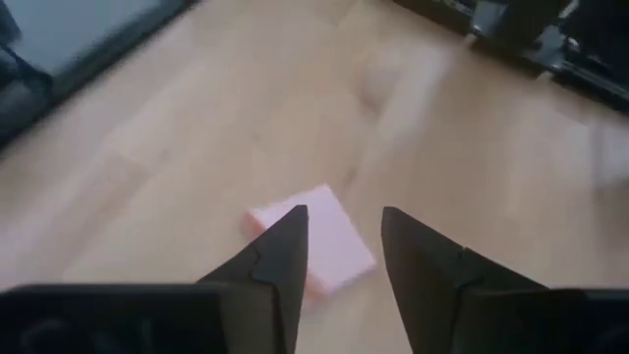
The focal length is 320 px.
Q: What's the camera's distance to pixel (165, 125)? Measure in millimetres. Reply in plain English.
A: Looking through the camera, pixel (165, 125) is about 263 mm away.
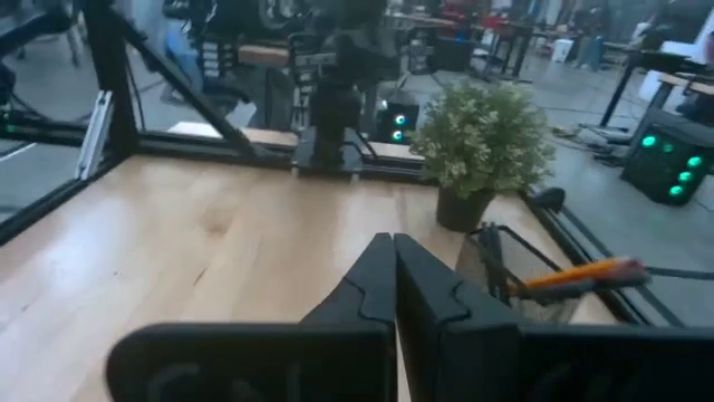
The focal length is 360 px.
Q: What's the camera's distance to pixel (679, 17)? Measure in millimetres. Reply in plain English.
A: Looking through the camera, pixel (679, 17) is about 3174 mm away.
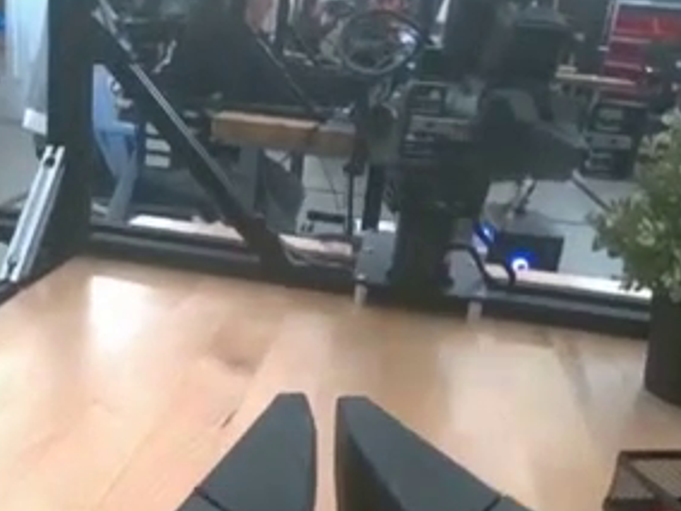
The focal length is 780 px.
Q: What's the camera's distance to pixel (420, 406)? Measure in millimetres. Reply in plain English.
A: Looking through the camera, pixel (420, 406) is about 552 mm away.
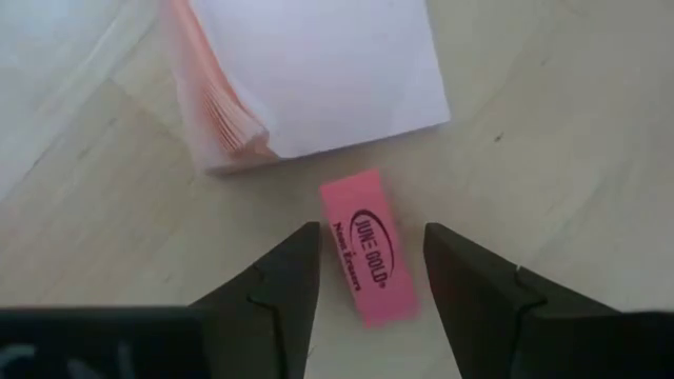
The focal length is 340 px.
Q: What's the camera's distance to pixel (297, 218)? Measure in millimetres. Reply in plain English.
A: Looking through the camera, pixel (297, 218) is about 110 mm away.
